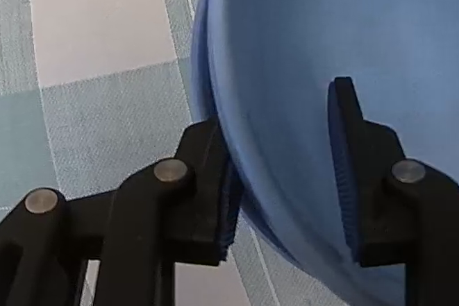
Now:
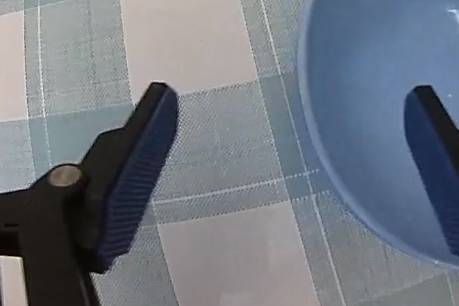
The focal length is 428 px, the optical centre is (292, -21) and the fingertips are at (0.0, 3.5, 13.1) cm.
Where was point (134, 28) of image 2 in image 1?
[42, 2]
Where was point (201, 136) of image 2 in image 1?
[113, 128]
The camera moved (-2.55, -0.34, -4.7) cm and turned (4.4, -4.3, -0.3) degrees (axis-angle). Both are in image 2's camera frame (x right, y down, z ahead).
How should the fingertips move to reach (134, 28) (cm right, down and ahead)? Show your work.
Same point in image 1: (42, 2)
Lens distortion: too large to triangulate
Estimated depth ≈ 29.3 cm
Right of the camera ≈ -11.4 cm
Down from the camera ≈ 3.5 cm
From the fingertips = (right, down, depth) − fingertips = (-11.4, 3.5, 29.3) − (0.0, 3.5, 13.1) = (-11.4, 0.0, 16.2) cm
Between the fingers? no
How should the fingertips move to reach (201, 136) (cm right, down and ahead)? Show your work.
Same point in image 1: (113, 128)
Lens distortion: too large to triangulate
Estimated depth ≈ 26.3 cm
Right of the camera ≈ -6.0 cm
Down from the camera ≈ 10.3 cm
From the fingertips = (right, down, depth) − fingertips = (-6.0, 10.3, 26.3) − (0.0, 3.5, 13.1) = (-6.0, 6.8, 13.2) cm
Between the fingers? no
